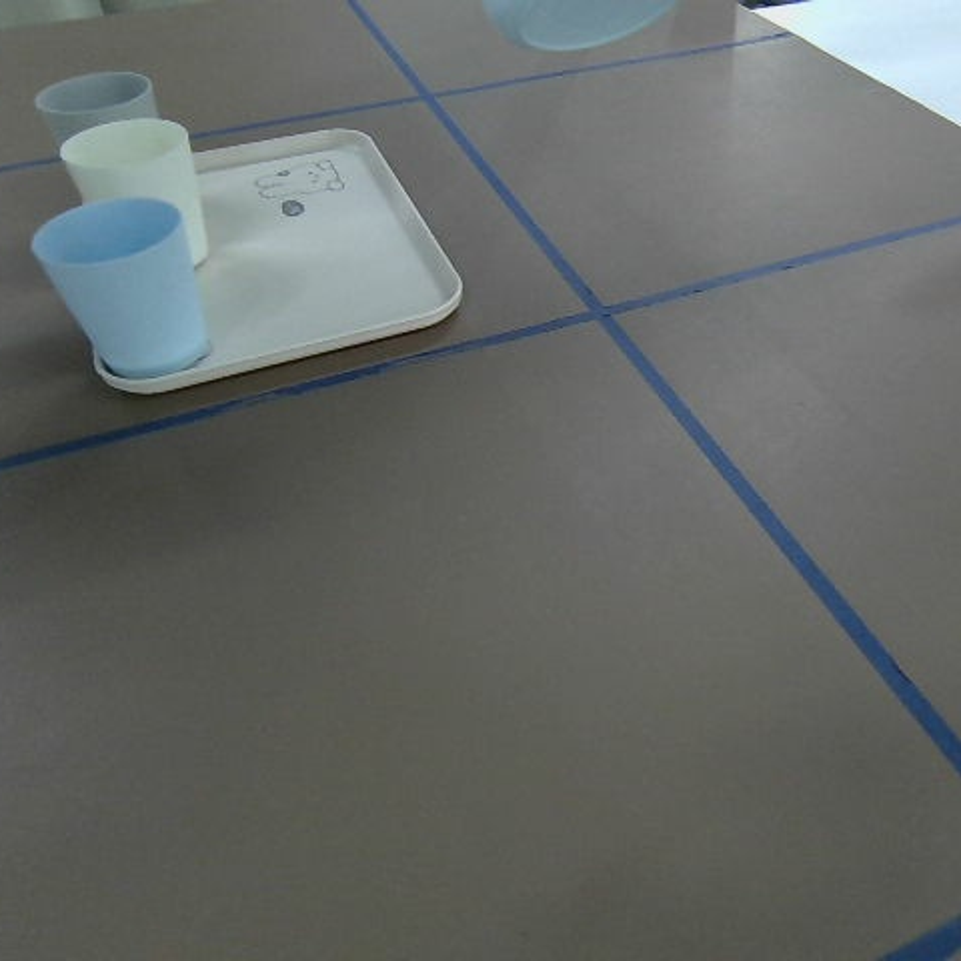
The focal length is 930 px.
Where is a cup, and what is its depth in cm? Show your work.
Location: (115, 279)
Edge pixels: (100, 203), (139, 377)
Size in the image = sqrt((139 - 100)**2 + (377 - 203)**2) = 178 px
Actual size ~ 10.0 cm
Distance from the camera = focal length * actual size / size in the image = 930 * 10.0 / 178 = 52.2 cm
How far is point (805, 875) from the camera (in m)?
0.33
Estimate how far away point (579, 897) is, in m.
0.32
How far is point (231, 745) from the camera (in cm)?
36.7
